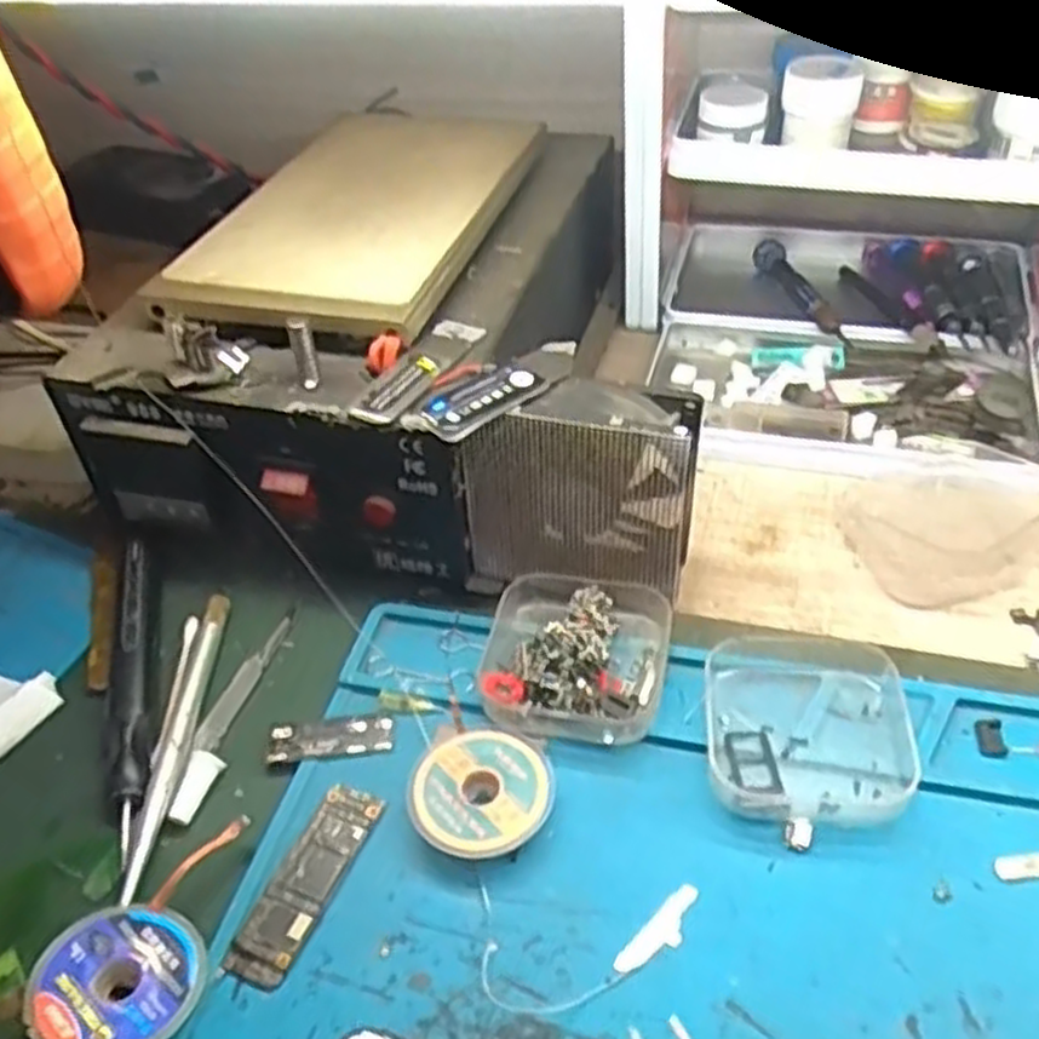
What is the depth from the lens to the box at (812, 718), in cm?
31.6
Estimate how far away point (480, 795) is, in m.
0.30
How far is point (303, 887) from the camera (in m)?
0.29
